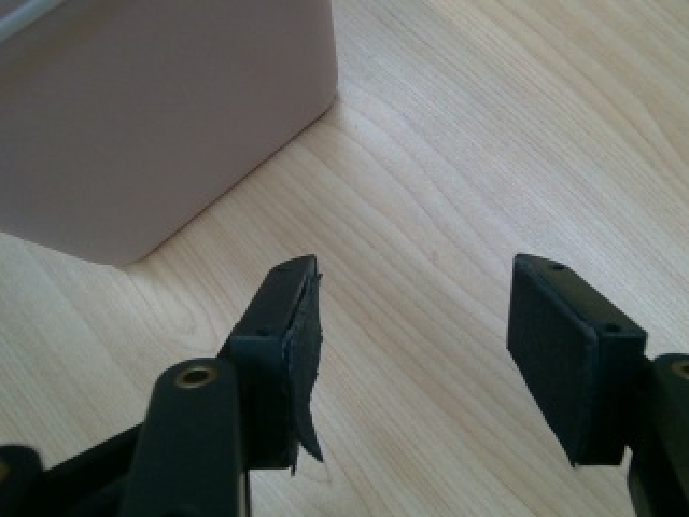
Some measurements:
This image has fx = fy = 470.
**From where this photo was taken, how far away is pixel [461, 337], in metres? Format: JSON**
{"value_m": 0.209}

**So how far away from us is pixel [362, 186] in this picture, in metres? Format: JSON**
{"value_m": 0.228}

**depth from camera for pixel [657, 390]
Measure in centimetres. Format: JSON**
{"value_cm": 6.1}

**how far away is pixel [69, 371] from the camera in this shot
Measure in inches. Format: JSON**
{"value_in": 8.6}

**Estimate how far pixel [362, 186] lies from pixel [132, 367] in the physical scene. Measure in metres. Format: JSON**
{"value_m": 0.135}

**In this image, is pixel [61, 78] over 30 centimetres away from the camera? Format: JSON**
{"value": false}

